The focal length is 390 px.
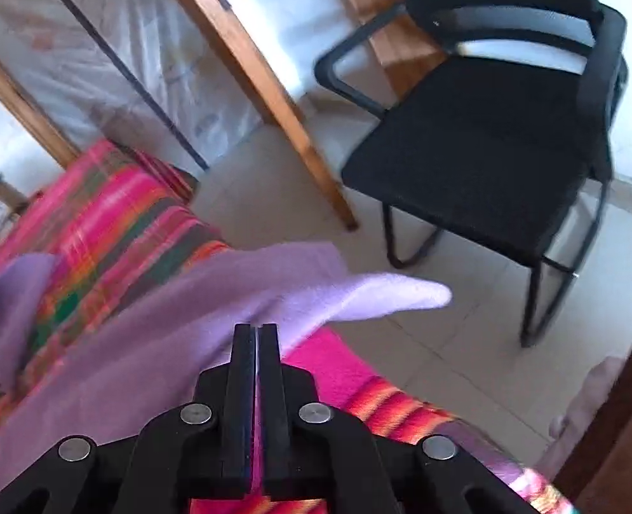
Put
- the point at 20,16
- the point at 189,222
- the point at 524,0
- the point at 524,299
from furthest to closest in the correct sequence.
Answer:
the point at 20,16
the point at 524,299
the point at 524,0
the point at 189,222

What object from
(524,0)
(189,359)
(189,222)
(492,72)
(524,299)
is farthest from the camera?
(524,299)

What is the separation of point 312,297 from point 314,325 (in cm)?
1.1

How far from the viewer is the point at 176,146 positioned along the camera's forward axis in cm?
173.1

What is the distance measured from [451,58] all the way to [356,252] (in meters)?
0.602

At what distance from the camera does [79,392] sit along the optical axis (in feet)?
0.578

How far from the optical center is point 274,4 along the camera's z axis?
1262mm

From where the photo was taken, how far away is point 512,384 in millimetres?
725

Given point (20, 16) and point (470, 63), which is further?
point (20, 16)

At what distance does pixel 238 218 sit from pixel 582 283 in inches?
47.87

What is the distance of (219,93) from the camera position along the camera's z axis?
1.741m

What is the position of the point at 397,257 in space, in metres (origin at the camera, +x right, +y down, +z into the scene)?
(0.221, 0.002, 1.050)

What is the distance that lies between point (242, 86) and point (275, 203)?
2.383 feet

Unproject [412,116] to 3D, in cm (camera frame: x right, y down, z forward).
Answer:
(20.1, -27.7, 74.0)

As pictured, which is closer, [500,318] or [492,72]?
[492,72]

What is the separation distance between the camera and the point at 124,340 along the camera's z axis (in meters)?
0.187

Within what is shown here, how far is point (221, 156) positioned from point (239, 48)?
1.179 m

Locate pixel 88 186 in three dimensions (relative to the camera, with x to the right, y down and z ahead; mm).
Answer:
(-297, -91, 447)

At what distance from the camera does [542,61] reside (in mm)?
664

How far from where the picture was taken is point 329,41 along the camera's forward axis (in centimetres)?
125.1

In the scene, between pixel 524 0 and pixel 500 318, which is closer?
pixel 524 0

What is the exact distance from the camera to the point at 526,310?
62.8cm

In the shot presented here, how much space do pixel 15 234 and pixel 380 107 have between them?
770 millimetres
